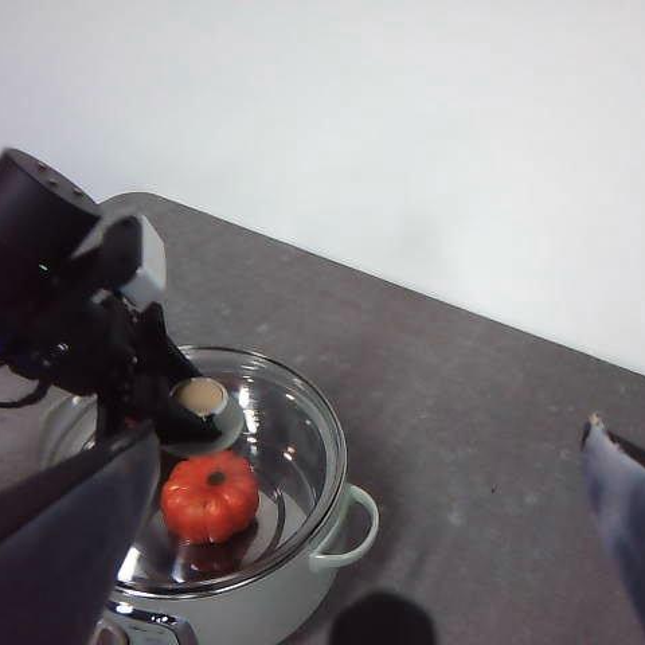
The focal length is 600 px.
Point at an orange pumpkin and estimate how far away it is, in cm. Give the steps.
Position in the image: (210, 493)
Endpoints: (162, 509), (258, 489)
Apparent size = √((258 - 162)² + (509 - 489)²) = 98 px
True size ≈ 7.8 cm
Distance = focal length · true size / apparent size = 600 · 7.8 / 98 = 47.8 cm
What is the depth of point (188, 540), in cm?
50.1
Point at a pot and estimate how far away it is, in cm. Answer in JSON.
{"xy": [268, 605], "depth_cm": 44.3}
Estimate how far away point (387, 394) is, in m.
0.75
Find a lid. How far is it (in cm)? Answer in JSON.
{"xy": [294, 432], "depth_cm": 56.6}
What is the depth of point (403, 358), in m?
0.81
